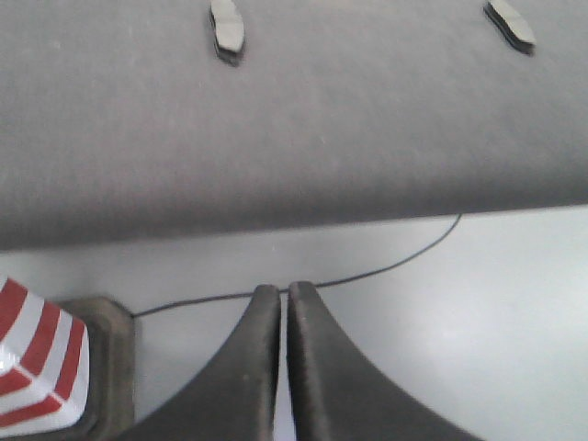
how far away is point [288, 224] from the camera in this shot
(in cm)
44.2 cm

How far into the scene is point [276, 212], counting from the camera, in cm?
43.6 cm

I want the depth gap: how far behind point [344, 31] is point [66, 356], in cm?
27.0 cm

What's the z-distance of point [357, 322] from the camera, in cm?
120.1 cm

